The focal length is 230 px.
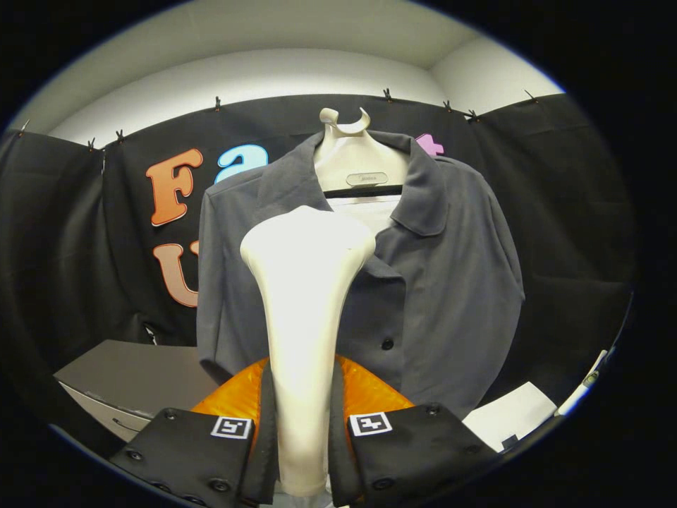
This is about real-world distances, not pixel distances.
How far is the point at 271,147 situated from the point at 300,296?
89.2cm

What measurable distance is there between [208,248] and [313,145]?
17.9cm

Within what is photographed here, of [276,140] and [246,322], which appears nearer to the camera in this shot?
[246,322]

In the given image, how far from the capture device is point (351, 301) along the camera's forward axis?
0.766ft

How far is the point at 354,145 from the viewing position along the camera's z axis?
26.0 cm

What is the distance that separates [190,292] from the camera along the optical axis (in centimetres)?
83.5

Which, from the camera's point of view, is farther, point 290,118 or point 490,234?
point 290,118

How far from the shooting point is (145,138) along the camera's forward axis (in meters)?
0.634

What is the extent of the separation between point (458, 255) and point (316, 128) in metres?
0.861

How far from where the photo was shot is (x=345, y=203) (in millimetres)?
247

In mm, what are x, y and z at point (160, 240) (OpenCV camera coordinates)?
(-759, -71, 757)

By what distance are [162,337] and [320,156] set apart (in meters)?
1.274

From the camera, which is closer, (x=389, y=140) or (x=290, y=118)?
(x=389, y=140)

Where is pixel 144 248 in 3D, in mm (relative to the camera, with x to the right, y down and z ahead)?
(-864, -38, 748)

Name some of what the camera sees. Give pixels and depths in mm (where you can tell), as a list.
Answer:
- pale hanger [352, 152]
- white sheet [510, 417]
- grey shirt [443, 295]: 252 mm
- garment steamer [303, 331]: 115 mm
- grey box [133, 373]: 286 mm

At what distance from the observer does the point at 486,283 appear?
263 mm

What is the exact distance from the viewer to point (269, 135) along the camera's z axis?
79.2 centimetres

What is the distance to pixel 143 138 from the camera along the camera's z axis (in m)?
0.629
